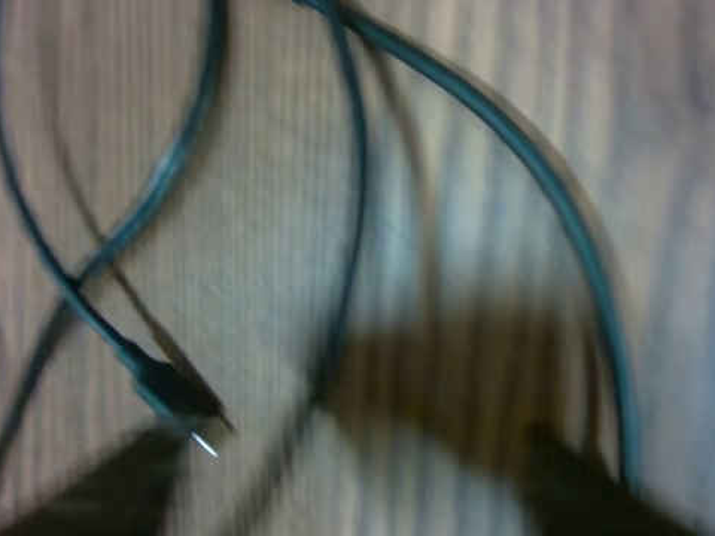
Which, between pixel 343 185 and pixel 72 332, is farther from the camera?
pixel 72 332

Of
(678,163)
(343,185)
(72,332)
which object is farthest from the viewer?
(72,332)

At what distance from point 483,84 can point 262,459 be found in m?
0.115

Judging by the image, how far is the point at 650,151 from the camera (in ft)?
0.305

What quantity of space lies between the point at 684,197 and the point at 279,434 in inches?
4.46

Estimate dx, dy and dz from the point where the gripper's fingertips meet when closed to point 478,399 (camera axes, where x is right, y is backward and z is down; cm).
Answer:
(2.8, -1.6, -0.4)

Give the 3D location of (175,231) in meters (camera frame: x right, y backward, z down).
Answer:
(-0.054, -0.142, -0.011)

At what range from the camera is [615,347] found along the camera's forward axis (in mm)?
98

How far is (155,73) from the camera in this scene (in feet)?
0.451

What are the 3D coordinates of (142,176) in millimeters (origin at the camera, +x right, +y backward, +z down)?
(-64, -144, -27)

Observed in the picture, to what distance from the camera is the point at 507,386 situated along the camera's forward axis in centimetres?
10.8

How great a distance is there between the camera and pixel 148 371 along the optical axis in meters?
0.146

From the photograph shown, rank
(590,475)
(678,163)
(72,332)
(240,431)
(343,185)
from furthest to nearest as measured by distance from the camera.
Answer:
(72,332) > (240,431) > (343,185) > (678,163) > (590,475)

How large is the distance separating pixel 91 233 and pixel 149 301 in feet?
0.102

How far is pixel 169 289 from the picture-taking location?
0.146 metres

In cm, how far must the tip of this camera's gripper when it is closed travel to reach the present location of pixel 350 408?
3.0

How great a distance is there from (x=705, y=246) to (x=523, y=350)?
0.040m

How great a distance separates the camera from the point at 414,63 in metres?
0.106

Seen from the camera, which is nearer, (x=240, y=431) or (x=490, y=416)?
(x=490, y=416)

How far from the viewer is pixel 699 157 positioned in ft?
0.295

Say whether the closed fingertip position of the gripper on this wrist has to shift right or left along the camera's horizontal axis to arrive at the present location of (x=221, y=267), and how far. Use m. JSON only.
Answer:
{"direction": "left", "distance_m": 0.039}

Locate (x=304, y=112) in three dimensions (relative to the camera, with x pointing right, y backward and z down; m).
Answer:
(-0.013, -0.121, -0.039)

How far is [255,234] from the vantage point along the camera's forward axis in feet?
0.429

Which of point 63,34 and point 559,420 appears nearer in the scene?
point 559,420

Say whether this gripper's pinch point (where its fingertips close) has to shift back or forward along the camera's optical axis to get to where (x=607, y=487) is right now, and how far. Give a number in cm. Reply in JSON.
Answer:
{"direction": "back", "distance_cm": 2.8}
